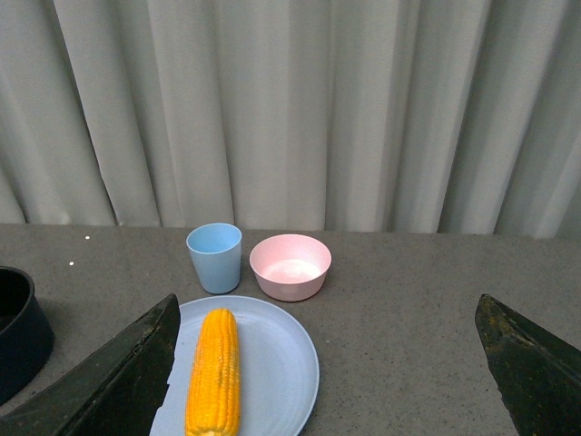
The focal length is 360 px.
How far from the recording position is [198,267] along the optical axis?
50.2 cm

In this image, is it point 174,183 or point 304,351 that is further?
point 174,183

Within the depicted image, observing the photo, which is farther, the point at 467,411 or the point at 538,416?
the point at 467,411

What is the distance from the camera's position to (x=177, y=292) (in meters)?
0.531

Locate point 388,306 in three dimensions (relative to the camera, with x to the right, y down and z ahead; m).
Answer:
(0.134, 0.117, 0.500)

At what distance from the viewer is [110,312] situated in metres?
0.499

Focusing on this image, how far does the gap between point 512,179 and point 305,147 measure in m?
0.376

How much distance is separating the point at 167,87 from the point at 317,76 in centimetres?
22.4

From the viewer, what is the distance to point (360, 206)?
657 millimetres

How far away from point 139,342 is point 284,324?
384 millimetres

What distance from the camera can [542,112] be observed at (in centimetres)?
57.0

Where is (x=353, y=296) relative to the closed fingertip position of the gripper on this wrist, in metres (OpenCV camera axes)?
(0.082, 0.084, 0.419)

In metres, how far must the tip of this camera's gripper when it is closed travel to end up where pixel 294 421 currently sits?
0.295

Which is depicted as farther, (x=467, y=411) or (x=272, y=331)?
(x=272, y=331)

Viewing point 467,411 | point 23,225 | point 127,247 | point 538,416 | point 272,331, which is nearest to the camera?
point 538,416

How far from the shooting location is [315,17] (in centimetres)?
50.3

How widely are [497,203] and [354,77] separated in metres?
0.344

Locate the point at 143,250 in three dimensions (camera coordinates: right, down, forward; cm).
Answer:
(-25.5, 4.8, 62.5)

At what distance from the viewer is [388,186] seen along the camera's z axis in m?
0.654

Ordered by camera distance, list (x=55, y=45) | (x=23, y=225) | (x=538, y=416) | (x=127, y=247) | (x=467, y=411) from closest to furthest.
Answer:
(x=538, y=416), (x=467, y=411), (x=55, y=45), (x=127, y=247), (x=23, y=225)

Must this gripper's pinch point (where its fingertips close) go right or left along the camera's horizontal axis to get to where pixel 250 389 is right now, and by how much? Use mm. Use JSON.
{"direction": "left", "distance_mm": 52}

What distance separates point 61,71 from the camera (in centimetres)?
55.0

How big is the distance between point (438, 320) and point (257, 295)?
0.251 meters

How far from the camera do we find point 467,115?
1.954 ft

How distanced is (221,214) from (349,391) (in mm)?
391

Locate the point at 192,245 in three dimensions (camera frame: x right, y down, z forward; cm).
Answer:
(-14.0, 3.3, 51.6)

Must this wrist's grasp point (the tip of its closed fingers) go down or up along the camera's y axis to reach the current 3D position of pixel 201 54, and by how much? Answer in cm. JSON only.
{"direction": "up", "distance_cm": 26.5}
